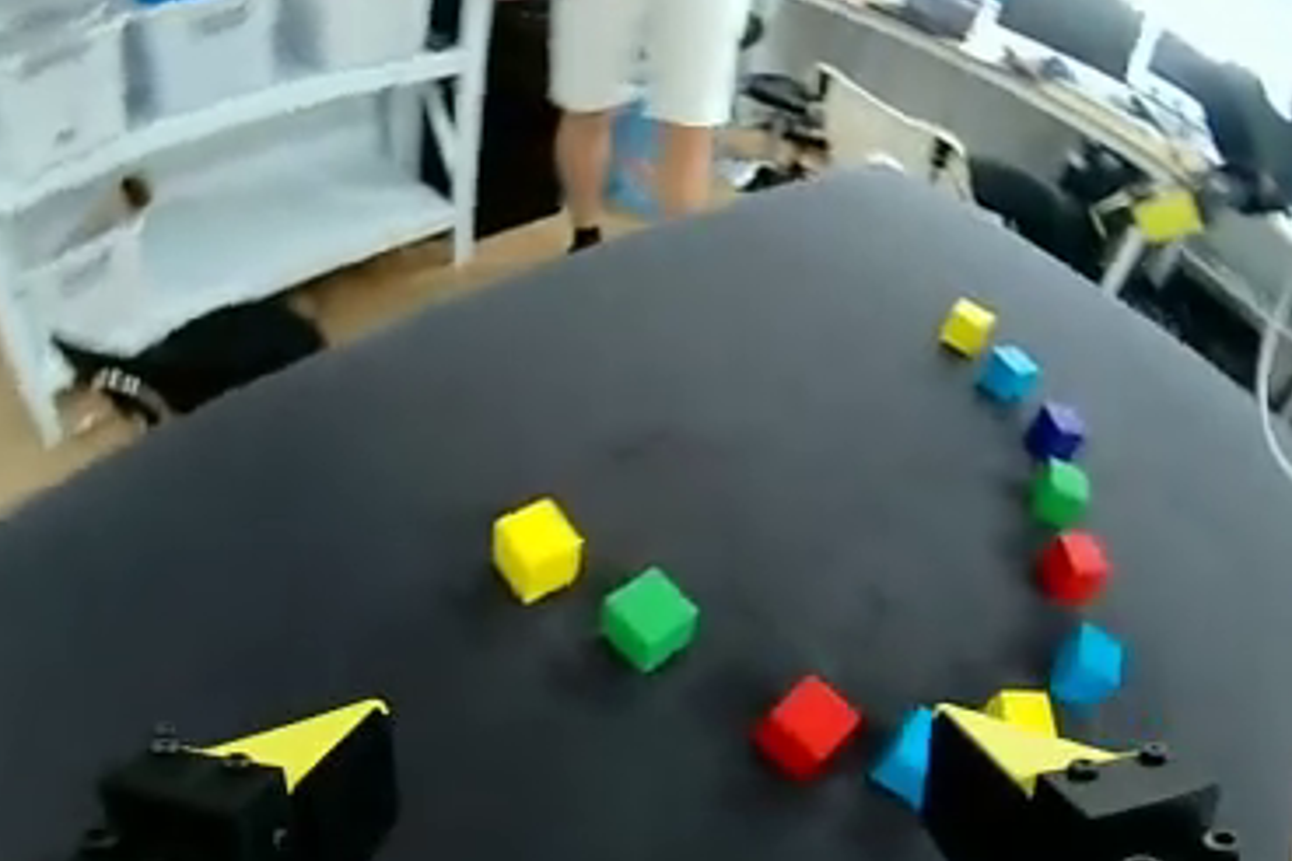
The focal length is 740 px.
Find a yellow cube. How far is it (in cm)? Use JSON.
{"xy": [533, 544], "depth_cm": 33.5}
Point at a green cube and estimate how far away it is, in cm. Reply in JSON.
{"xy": [649, 621], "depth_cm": 31.9}
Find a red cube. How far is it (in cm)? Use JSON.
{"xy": [814, 719], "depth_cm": 29.5}
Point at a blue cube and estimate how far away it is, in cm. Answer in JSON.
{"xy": [1087, 677], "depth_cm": 33.4}
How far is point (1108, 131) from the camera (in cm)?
199.0
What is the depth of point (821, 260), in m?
0.65
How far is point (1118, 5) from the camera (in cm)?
211.8
